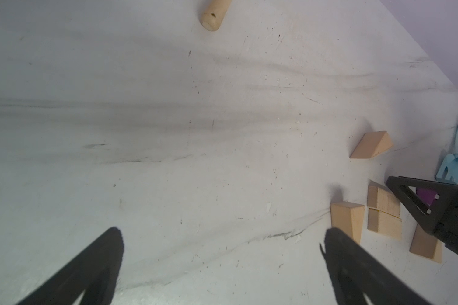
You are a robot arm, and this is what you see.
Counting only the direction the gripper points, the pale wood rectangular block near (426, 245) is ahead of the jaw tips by 14.6 cm.
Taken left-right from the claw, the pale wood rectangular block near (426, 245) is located 32.0 cm right.
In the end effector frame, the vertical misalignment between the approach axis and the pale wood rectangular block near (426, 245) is 22.2 cm down.
